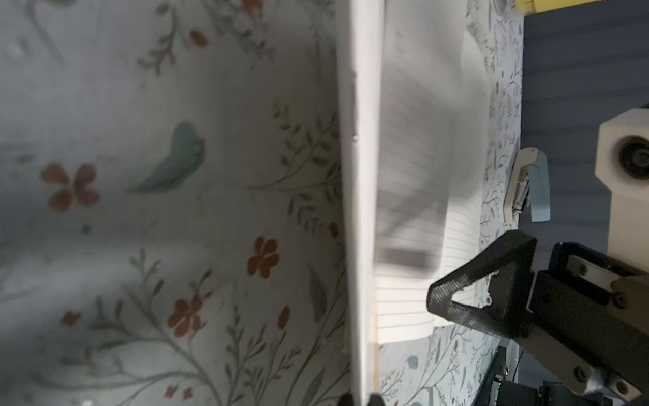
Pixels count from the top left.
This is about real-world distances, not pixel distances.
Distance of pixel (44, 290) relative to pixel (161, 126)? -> ~5.0 cm
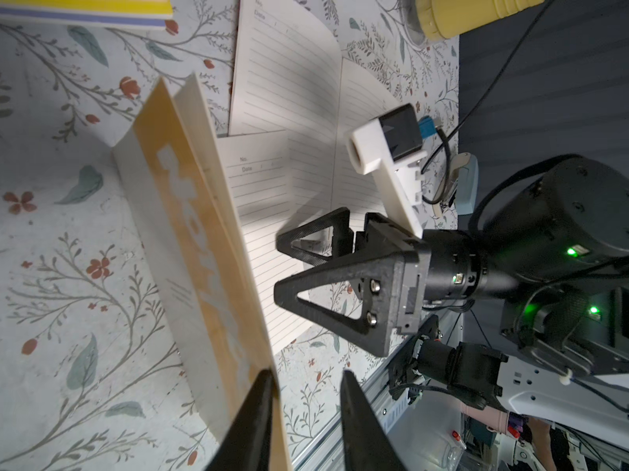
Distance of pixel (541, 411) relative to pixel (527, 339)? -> ~26.0 cm
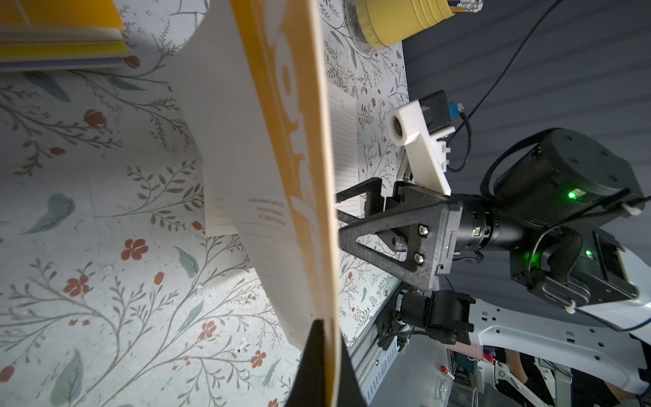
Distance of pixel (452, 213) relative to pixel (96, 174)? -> ~25.6 cm
